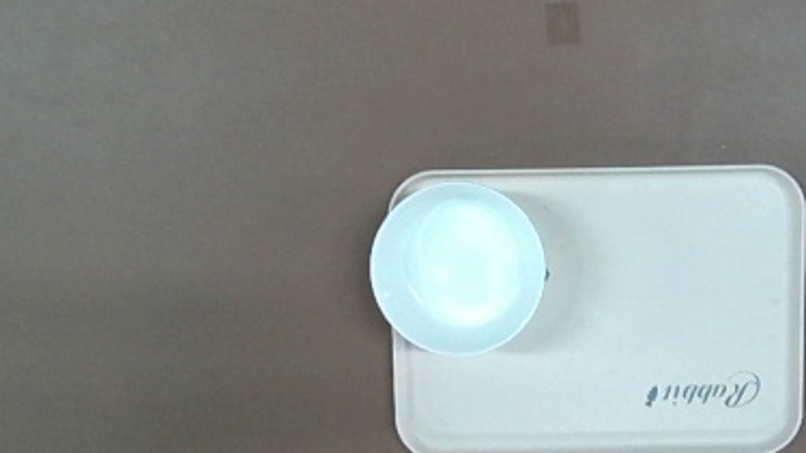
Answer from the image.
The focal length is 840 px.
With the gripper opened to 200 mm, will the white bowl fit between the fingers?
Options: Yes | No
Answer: Yes
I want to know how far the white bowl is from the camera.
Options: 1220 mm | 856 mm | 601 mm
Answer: 601 mm
